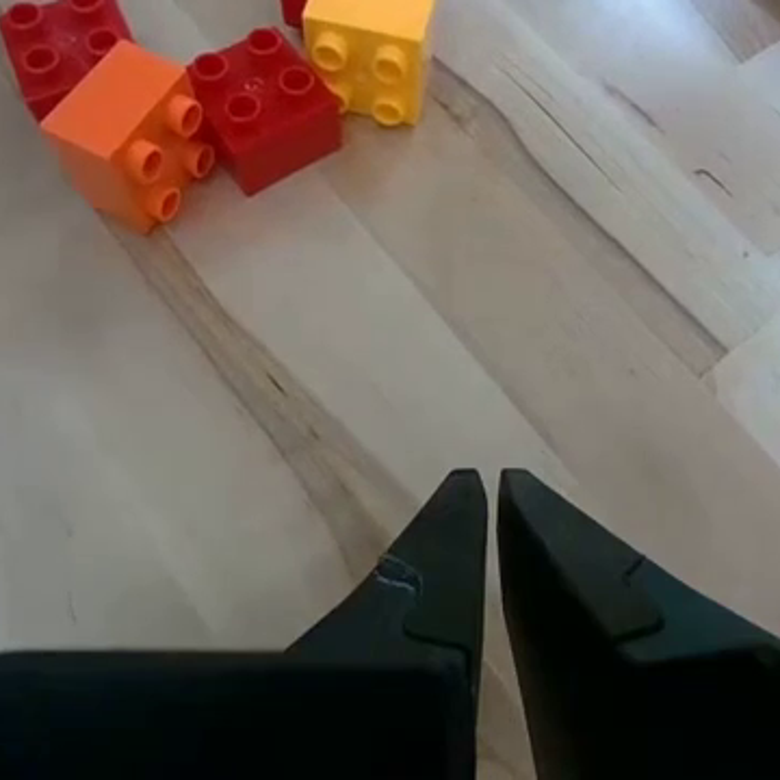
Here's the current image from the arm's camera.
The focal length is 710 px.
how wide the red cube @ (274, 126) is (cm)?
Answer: 3.3 cm
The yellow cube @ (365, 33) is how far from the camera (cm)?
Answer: 18.0 cm
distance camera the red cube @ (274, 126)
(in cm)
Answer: 18.1 cm
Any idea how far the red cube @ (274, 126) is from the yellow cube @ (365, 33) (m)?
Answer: 0.033 m
